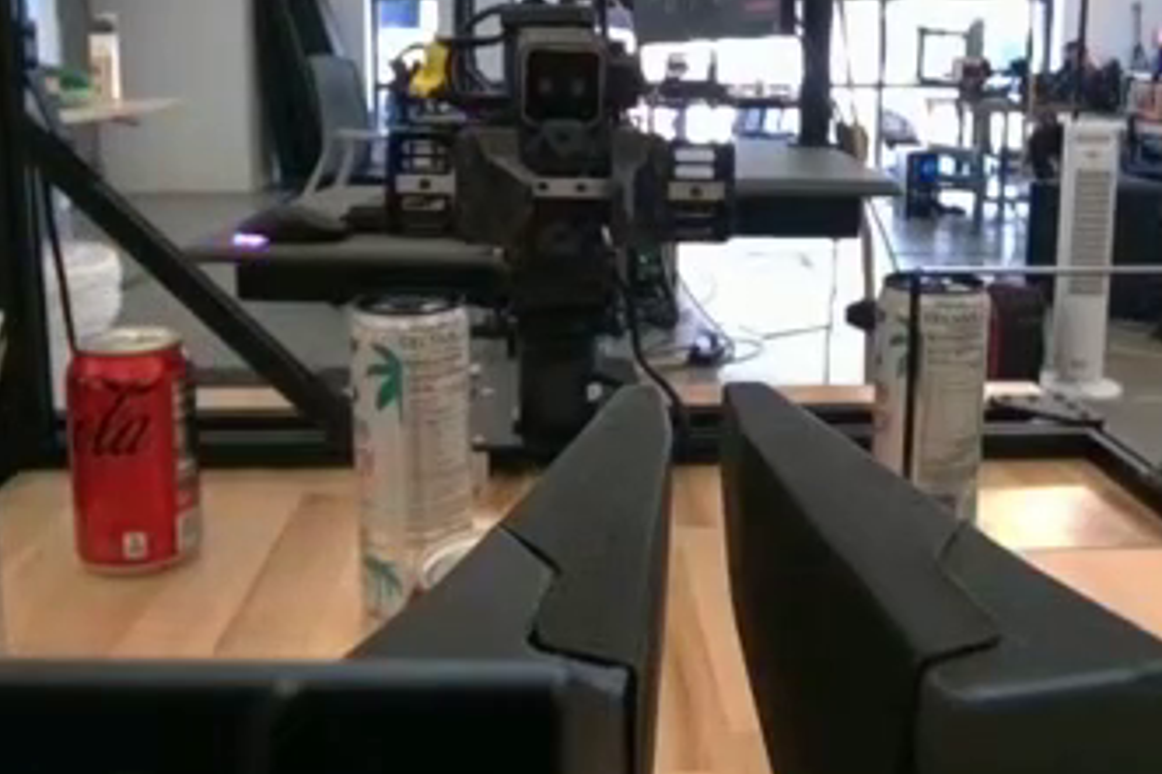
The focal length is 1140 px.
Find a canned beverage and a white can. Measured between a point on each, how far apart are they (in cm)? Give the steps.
Canned beverage: at (134, 474), depth ≈ 58.4 cm
White can: at (407, 327), depth ≈ 53.2 cm
Gap across the image ≈ 17.0 cm
Depth gap = 58.4 − 53.2 = 5.2 cm
Total distance = √(gap across the image² + depth gap²) = √(17.0² + 5.2²) = 17.8 cm
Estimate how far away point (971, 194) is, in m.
4.873
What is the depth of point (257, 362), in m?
0.747
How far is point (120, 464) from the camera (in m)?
0.582
